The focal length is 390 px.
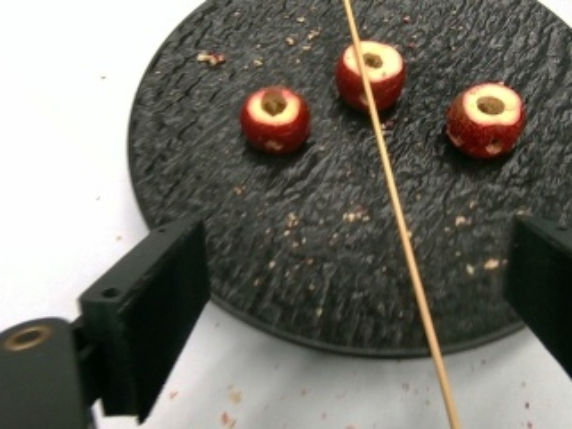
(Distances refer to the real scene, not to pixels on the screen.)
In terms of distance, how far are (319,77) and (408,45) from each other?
0.164 ft

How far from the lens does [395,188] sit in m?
0.15

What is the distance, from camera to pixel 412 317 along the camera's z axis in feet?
0.42

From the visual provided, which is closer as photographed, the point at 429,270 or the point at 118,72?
the point at 429,270

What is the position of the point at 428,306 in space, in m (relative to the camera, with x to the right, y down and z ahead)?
(0.049, 0.032, 0.130)

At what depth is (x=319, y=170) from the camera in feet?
0.55

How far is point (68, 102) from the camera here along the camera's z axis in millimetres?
210

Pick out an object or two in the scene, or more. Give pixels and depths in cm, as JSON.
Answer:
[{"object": "black plate", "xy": [206, 206], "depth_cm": 15.6}]

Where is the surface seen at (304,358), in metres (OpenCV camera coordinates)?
(0.007, 0.054, 0.144)

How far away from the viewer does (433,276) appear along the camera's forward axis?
0.14 meters

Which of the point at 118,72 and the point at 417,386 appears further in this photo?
the point at 118,72

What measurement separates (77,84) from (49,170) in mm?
53

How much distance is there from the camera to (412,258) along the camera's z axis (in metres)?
0.14

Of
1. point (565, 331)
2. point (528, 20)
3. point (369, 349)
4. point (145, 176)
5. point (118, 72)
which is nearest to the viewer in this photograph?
point (565, 331)

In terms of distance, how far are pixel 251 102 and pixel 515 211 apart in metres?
0.12

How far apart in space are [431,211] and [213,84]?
0.12 metres

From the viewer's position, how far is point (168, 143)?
168 mm

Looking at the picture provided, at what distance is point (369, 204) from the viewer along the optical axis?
15.8 cm
